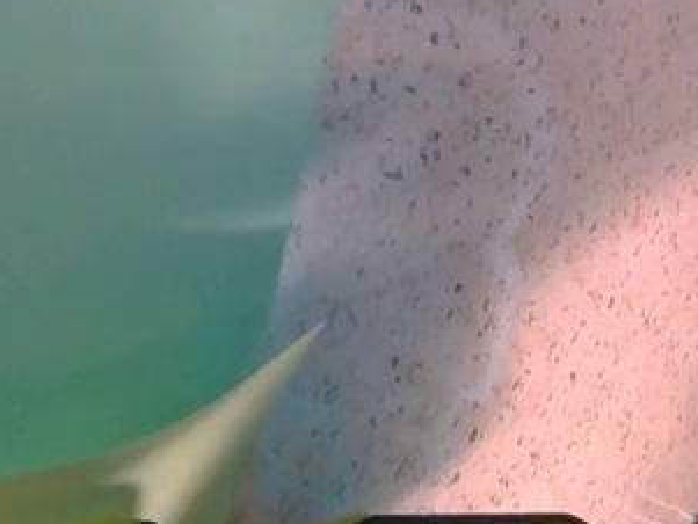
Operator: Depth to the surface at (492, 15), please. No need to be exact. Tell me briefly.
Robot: The range from the camera to the surface at (492, 15) is 6 inches.
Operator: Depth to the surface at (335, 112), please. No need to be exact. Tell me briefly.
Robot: The range from the camera to the surface at (335, 112) is 5 inches.
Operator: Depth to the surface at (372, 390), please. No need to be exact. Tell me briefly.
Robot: The range from the camera to the surface at (372, 390) is 6 inches.
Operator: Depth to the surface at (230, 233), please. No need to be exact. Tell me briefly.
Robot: The range from the camera to the surface at (230, 233) is 5 inches.
